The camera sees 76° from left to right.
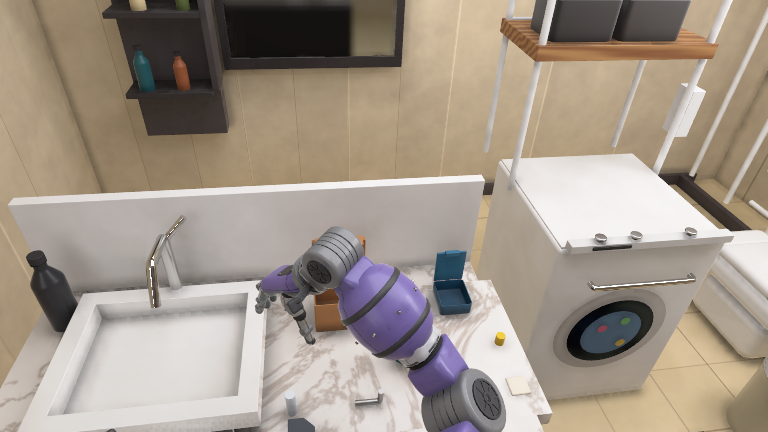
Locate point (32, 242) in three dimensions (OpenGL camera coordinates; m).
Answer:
(-0.814, -0.061, -1.133)

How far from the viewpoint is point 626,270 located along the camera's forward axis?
1.632 m

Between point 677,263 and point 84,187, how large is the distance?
9.412ft

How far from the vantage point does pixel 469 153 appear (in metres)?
3.151

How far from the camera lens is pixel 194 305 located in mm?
1169

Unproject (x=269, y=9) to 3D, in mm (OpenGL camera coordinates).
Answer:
(-568, 1024, -2427)

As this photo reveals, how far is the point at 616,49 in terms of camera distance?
5.222ft

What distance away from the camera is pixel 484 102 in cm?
295.3

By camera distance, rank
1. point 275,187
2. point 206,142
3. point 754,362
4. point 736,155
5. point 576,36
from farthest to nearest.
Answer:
point 736,155, point 206,142, point 754,362, point 576,36, point 275,187

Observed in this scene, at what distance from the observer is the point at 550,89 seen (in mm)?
2968

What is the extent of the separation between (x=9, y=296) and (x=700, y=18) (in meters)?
3.771

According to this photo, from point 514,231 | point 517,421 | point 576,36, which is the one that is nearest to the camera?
point 517,421

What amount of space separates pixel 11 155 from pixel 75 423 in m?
1.675

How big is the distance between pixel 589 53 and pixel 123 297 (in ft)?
5.012

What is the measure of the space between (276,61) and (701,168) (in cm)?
303.9

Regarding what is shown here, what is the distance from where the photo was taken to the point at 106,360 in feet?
3.475

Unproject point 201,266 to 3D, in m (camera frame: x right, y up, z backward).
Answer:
(-0.466, -0.129, -1.248)

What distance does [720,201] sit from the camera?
3347 millimetres

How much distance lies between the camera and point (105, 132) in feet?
8.906

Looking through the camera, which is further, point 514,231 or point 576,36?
point 514,231

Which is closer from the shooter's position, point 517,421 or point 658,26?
point 517,421

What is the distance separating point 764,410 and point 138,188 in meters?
3.232

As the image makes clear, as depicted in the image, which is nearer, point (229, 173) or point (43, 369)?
point (43, 369)
